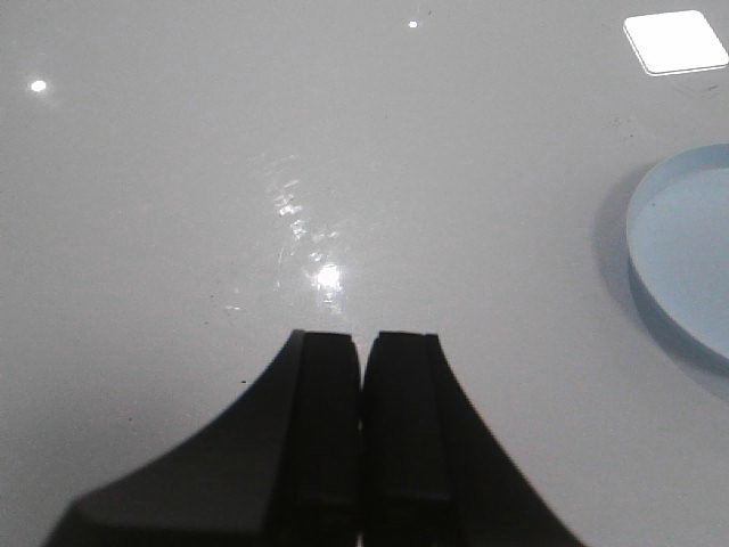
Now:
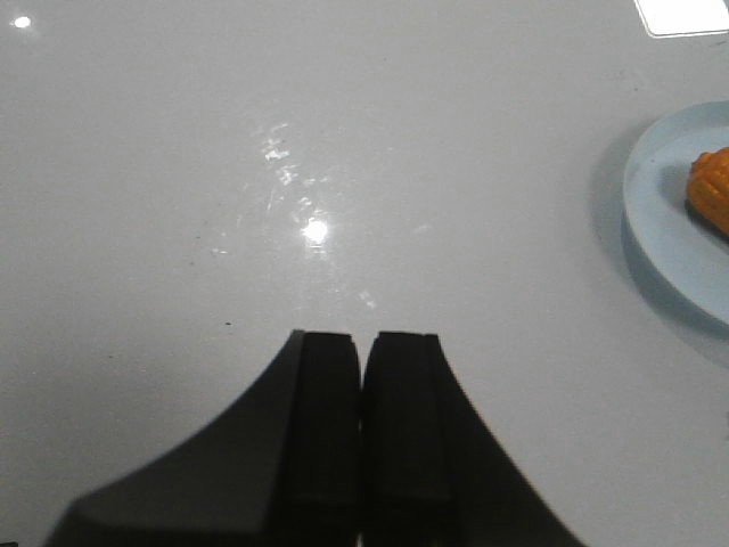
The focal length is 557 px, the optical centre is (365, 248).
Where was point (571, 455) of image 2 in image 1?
[591, 506]
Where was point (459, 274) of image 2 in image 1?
[469, 323]
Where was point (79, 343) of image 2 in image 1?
[97, 406]
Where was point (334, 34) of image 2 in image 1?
[338, 94]
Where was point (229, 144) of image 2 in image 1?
[240, 203]
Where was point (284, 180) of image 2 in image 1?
[294, 236]
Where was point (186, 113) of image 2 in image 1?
[198, 175]
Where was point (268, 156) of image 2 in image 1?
[278, 214]
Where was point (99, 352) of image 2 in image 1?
[117, 415]
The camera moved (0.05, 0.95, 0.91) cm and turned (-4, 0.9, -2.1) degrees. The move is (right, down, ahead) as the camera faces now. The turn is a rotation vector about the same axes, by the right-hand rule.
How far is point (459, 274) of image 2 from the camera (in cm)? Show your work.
Same point in image 1: (469, 323)
Lens distortion: small
Without the rotation = (469, 323) rotated by (4, -0.9, 2.1) degrees = (457, 287)
Parallax in y = 287 - 274 = 13 px
Pixels from centre = 287 - 248 = 39 px
Depth = (focal length · move down - pixels from centre · move ahead) / parallax = (557 · 0.95 - 39 · 0.91) / 13 = (529.15 - 35.49) / 13 = 493.66 / 13 = 38.0 cm
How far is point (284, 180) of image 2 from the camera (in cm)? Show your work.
Same point in image 1: (294, 236)
Lens distortion: small
Without the rotation = (294, 236) rotated by (4, -0.9, 2.1) degrees = (286, 194)
Parallax in y = 194 - 180 = 14 px
Pixels from centre = 194 - 248 = -54 px
Depth = (focal length · move down - pixels from centre · move ahead) / parallax = (557 · 0.95 - (-54) · 0.91) / 14 = (529.15 - (-49.14)) / 14 = 578.29 / 14 = 41.3 cm
